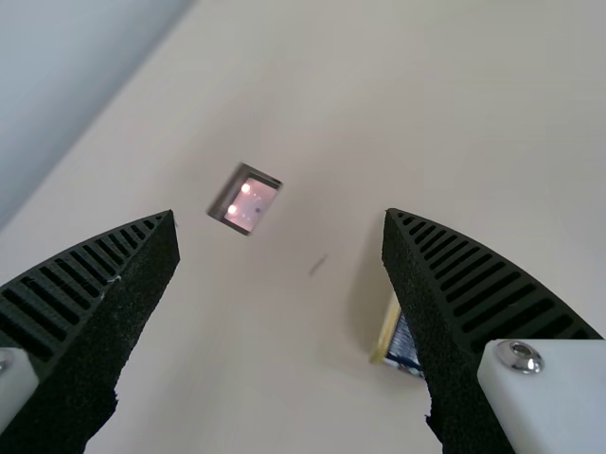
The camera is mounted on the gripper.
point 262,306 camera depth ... 311 millimetres
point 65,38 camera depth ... 377 millimetres
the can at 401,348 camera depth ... 266 millimetres
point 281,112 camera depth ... 377 millimetres
